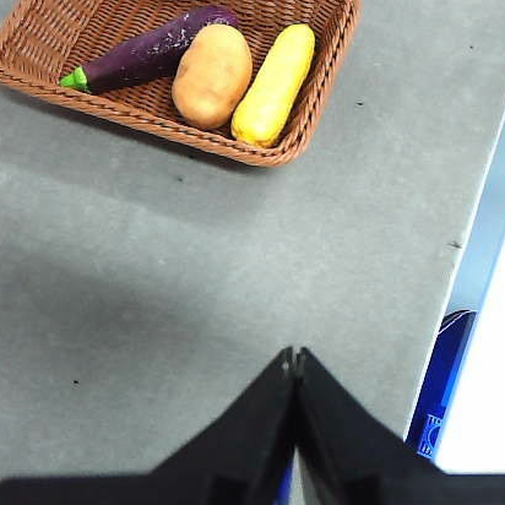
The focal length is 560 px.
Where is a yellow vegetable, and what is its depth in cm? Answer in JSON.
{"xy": [259, 118], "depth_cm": 44.7}
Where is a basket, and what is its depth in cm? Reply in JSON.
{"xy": [82, 4], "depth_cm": 55.4}
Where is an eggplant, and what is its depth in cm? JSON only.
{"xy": [147, 56], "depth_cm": 50.3}
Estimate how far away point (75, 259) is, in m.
0.484
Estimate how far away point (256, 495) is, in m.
0.081
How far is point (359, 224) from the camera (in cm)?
48.3
